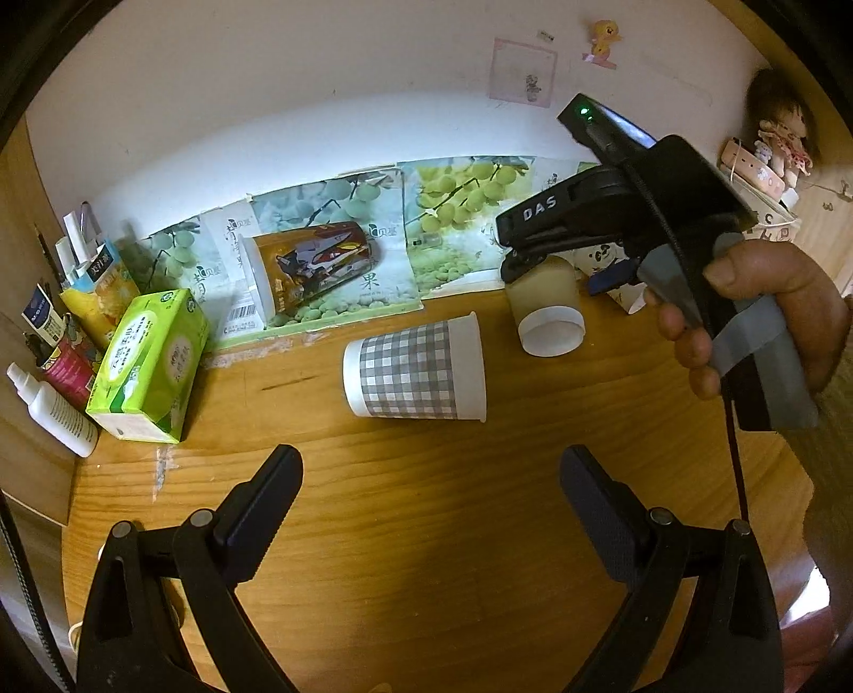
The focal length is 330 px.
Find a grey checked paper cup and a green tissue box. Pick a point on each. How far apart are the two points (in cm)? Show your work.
Grey checked paper cup: pixel (425, 371), depth: about 18.3 cm
Green tissue box: pixel (155, 338), depth: about 19.8 cm
Offset across the image: about 22.0 cm
Depth offset = 19.8 - 18.3 = 1.5 cm
Total distance = sqrt(offset across the image^2 + depth offset^2) = sqrt(22.0^2 + 1.5^2) = 22.1 cm
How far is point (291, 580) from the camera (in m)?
0.158
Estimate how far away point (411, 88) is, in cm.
22.4
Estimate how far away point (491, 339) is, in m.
0.275
